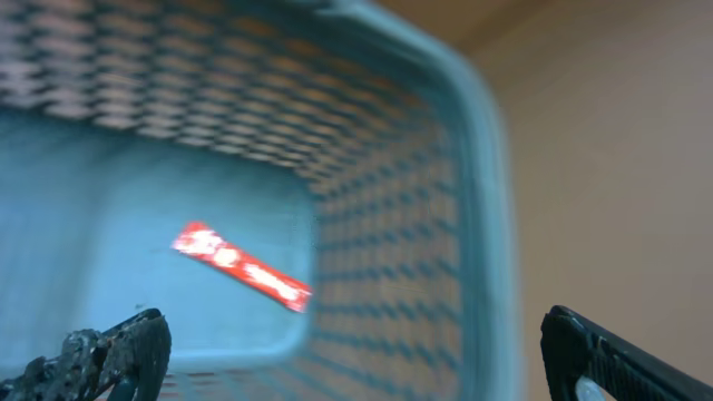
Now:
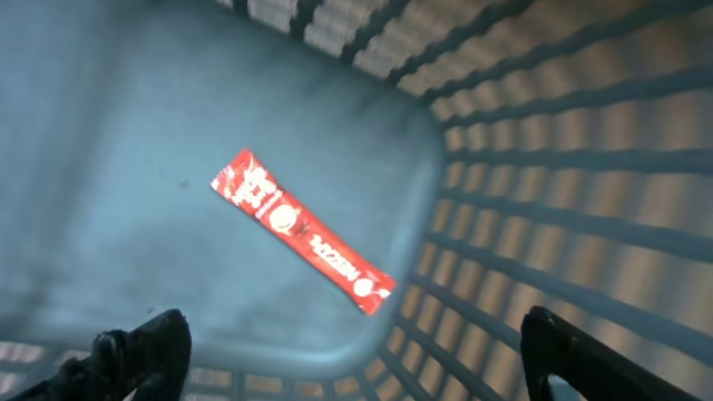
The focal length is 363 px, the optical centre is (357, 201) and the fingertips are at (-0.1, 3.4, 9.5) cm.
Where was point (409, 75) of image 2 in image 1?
[279, 156]
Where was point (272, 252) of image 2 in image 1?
[223, 282]
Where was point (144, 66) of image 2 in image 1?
[119, 184]
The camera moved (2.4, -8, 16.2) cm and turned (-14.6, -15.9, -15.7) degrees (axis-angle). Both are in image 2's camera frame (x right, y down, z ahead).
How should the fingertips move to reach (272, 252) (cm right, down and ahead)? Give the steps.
Same point in image 1: (223, 282)
Lens distortion: small
Without the rotation = (223, 282) rotated by (14.6, 15.9, 15.7) degrees = (326, 164)
Disparity in y = 164 - 252 = -88 px
Pixels from centre = 164 - 201 = -37 px
Depth = (focal length * move down - pixels from centre * move ahead) / disparity = (363 * (-8) - (-37) * 16.2) / (-88) = (-2904 - (-599.4)) / (-88) = -2304.6 / (-88) = 26.2 cm
Right of the camera = (x - centre x) * depth / focal length = (272 - 357) * 26.2 / 363 = -6.1 cm
Down from the camera = (y - centre y) * depth / focal length = (252 - 201) * 26.2 / 363 = 3.7 cm
Offset = (right, down, depth) - fingertips = (-6.1, 3.7, 26.2) - (-0.1, 3.4, 9.5) = (-6.0, 0.3, 16.7) cm
If I closed now, would that point be between the fingertips? no
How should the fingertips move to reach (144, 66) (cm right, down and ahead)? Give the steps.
Same point in image 1: (119, 184)
Lens distortion: small
Without the rotation = (119, 184) rotated by (14.6, 15.9, 15.7) degrees = (257, 49)
Disparity in x = 257 - 144 = 113 px
Pixels from centre = 257 - 357 = -100 px
Depth = (focal length * move right - pixels from centre * move ahead) / disparity = (363 * 2.4 - (-100) * 16.2) / 113 = (871.2 - (-1620)) / 113 = 2491.2 / 113 = 22.0 cm
Right of the camera ≈ -13.1 cm
Down from the camera ≈ -8.3 cm
Offset = (right, down, depth) - fingertips = (-13.1, -8.3, 22.0) - (-0.1, 3.4, 9.5) = (-13.0, -11.7, 12.5) cm
If I closed now, would that point be between the fingertips? no
